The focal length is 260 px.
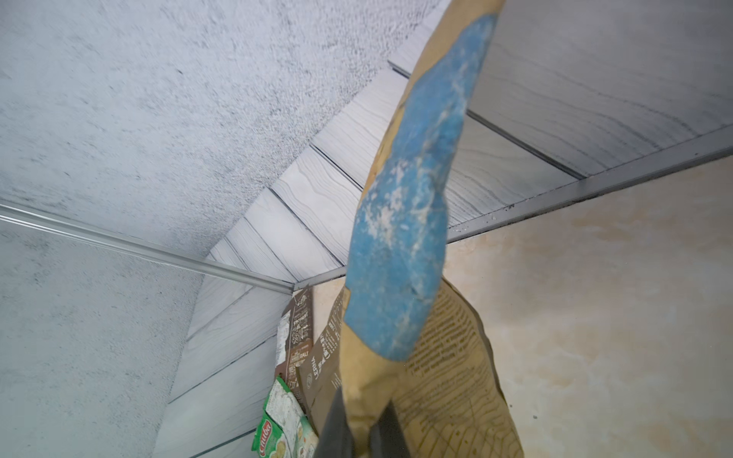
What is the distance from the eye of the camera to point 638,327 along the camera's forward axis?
0.221 m

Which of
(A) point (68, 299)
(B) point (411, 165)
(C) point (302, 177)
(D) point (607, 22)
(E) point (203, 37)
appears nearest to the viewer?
(B) point (411, 165)

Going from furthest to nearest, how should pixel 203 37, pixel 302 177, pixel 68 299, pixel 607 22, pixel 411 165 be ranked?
pixel 68 299 > pixel 302 177 > pixel 203 37 > pixel 607 22 > pixel 411 165

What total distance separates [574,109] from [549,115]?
0.018 metres

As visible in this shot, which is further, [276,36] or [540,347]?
[540,347]

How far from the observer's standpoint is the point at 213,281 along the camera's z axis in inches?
26.44

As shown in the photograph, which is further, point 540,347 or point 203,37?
point 540,347

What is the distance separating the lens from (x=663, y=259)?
8.78 inches

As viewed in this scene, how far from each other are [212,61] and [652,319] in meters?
0.454

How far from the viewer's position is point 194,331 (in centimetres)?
62.4

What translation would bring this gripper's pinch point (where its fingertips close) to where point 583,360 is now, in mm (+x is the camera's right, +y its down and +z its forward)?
(210, 51, 147)

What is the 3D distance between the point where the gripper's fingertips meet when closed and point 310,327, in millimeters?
548

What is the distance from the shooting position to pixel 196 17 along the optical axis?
0.730 feet

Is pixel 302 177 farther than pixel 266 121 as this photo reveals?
Yes

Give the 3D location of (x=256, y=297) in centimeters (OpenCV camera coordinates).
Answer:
(-29.8, 14.3, 72.9)

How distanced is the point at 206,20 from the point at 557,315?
425mm

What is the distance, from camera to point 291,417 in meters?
0.525

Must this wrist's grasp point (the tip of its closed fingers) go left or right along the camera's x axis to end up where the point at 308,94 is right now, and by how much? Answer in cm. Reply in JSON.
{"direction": "left", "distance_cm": 5.9}

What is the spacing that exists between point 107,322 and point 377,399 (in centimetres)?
71.5

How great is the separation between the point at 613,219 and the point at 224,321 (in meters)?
0.764

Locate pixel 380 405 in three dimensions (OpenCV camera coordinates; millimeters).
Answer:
(5, 40, 69)

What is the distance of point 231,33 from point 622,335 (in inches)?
17.05

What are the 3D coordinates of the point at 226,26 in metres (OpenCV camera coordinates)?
(-0.120, -0.181, 0.229)

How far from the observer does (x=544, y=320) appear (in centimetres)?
27.4

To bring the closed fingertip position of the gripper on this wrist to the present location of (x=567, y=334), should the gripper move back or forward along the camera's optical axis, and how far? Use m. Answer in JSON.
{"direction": "forward", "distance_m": 0.162}

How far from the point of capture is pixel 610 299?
240 mm

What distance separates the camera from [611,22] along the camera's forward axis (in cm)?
18.2
